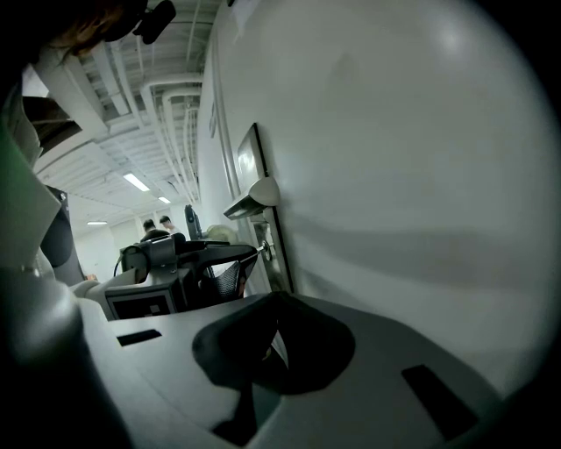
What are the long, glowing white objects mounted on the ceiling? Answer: Ceiling lights
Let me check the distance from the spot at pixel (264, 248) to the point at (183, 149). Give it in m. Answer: 2.34
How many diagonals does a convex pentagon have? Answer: Five
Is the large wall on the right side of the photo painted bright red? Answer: No, it is pale grey or white.
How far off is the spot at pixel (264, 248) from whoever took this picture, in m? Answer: 0.22
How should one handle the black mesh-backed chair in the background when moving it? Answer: Grip its frame firmly and move it slowly.
